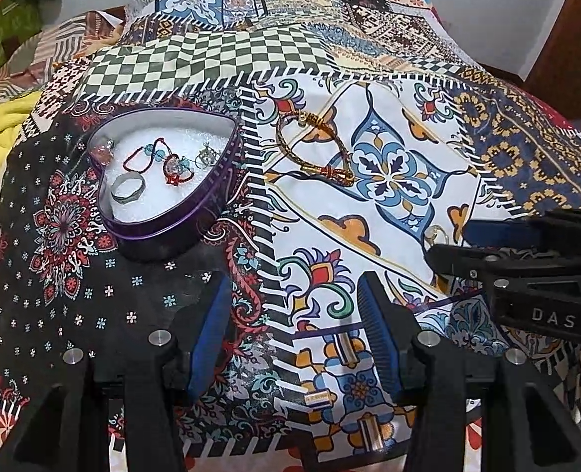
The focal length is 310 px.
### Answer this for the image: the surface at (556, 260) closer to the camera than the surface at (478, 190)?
yes

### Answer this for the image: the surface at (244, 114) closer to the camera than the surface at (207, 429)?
no

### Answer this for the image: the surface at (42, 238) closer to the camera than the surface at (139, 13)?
yes

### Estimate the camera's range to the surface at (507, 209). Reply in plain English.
The z-distance from the camera to the surface at (507, 209) is 20.3 cm.

